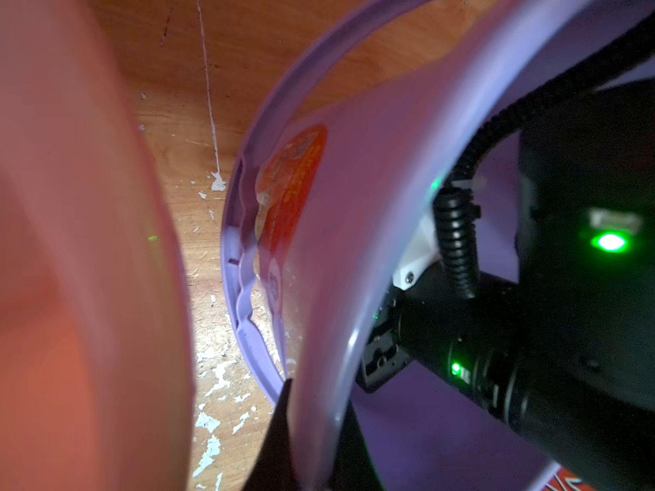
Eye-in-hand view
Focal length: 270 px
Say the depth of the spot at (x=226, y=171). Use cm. 21 cm.
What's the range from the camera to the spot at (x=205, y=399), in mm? 240 mm.
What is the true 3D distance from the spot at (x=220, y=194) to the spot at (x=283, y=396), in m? 0.16 m.
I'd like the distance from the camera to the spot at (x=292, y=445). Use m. 0.07 m.
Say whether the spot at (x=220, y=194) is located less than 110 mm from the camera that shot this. No.
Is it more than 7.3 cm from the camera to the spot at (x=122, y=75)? Yes.
